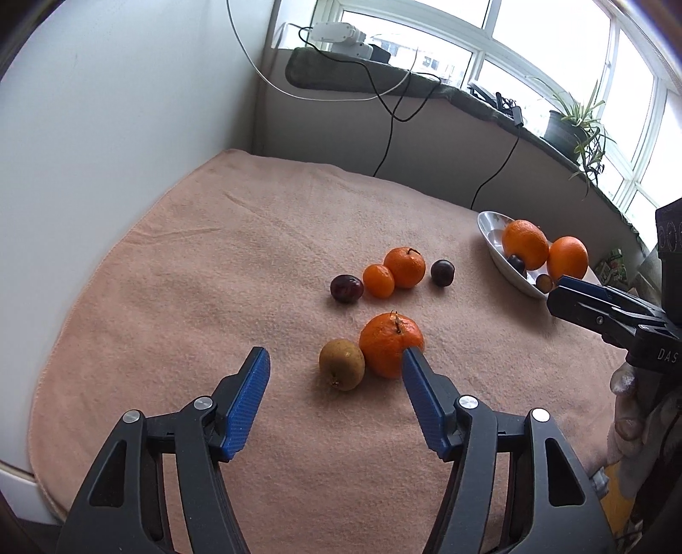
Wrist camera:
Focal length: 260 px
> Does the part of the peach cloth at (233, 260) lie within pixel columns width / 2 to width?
no
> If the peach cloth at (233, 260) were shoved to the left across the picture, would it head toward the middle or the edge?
the edge
